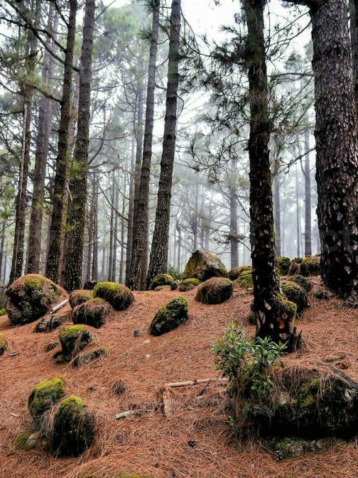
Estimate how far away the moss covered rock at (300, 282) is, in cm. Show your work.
Endpoints: (289, 276), (310, 290)
True size ≈ 38.2 cm
Size in the image = √((310 − 289)² + (290 − 276)²) = 25 px
Focal length ≈ 300 px
Depth = focal length × true size / size in the image = 300 × 38.2 / 25 = 458.4 cm
